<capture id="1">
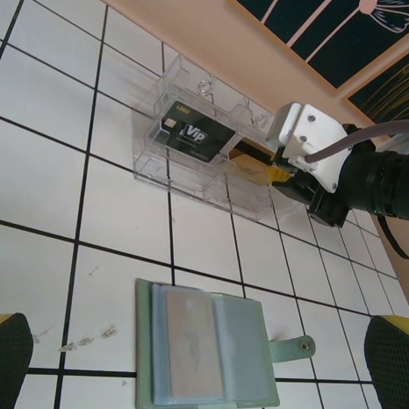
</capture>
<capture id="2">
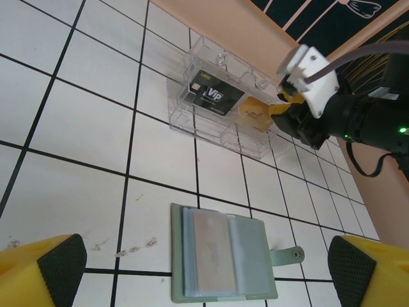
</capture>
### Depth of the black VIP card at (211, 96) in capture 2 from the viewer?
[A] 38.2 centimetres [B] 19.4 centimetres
[A] 38.2 centimetres

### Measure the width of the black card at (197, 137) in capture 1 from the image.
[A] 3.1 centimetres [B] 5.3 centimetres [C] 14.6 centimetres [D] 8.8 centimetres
[B] 5.3 centimetres

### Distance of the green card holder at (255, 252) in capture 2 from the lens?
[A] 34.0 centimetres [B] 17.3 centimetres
[A] 34.0 centimetres

